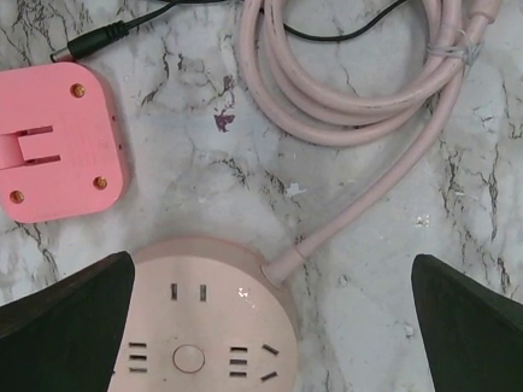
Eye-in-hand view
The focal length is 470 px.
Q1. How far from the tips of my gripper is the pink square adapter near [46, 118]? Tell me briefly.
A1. Around 122 mm to the pink square adapter near [46, 118].

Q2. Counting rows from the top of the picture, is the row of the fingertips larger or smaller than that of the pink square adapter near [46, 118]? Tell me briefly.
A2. The row number is larger for the fingertips.

